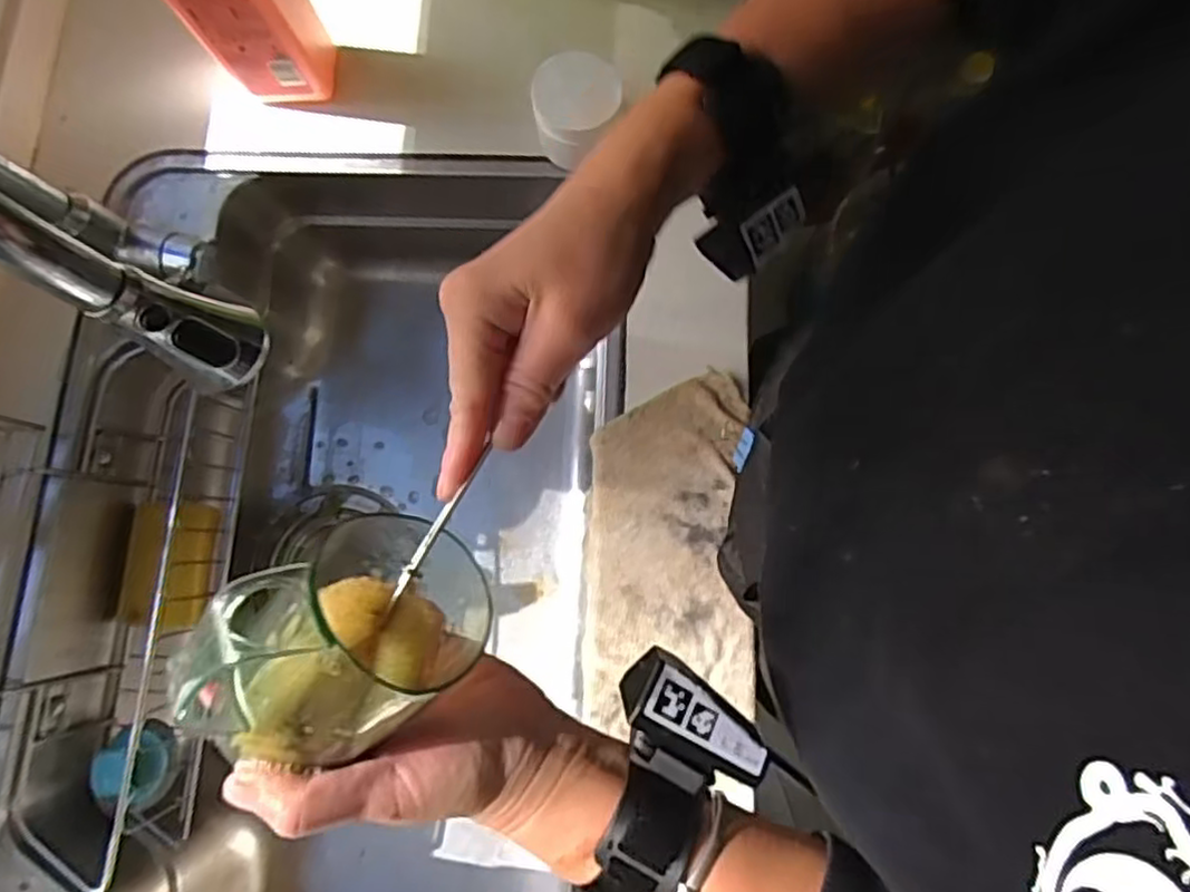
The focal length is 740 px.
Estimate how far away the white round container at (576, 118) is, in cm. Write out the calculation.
Edge pixels: (569, 50), (569, 172)
Real span ~ 11.5 cm
Span in pixels = 172 - 50 = 122 px
Distance = focal length * real span / span in pixels = 740 * 11.5 / 122 = 69.8 cm
